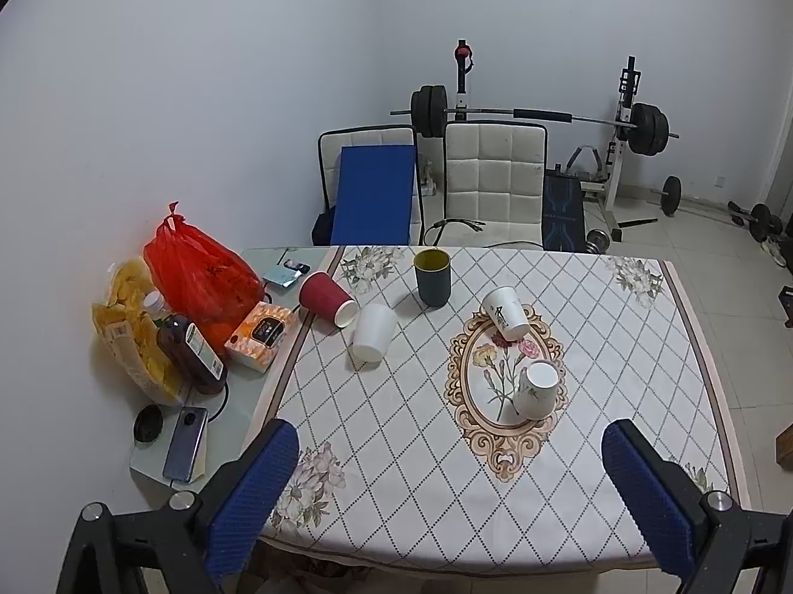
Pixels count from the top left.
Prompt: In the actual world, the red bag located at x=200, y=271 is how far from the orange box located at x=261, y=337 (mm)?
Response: 194

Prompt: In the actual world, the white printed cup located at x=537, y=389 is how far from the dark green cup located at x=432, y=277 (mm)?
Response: 300

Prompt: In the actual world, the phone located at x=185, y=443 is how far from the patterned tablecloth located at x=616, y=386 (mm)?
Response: 803

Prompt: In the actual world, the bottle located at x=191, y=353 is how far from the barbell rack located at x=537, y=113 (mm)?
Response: 2068

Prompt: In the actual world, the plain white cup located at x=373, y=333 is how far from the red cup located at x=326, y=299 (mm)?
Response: 135

